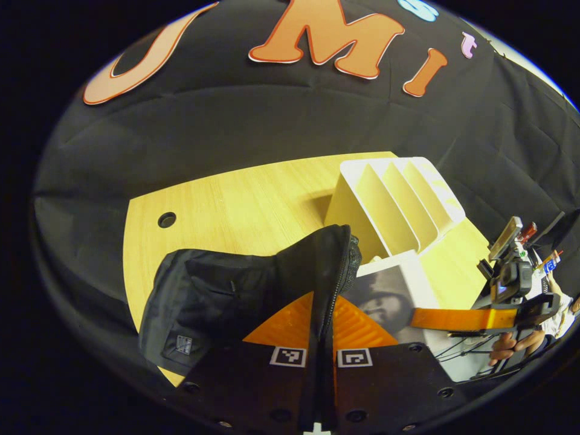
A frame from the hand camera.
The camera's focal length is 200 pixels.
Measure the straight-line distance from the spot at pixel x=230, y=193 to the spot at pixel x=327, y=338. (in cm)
~53.1 cm.

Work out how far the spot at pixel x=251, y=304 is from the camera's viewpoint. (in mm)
~291 mm.

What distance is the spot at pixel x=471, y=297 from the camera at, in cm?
~34.3 cm.

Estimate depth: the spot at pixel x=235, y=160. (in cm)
~57.5 cm.

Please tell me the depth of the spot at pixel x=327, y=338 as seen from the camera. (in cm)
~7.9 cm.

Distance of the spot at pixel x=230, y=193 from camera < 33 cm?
No.

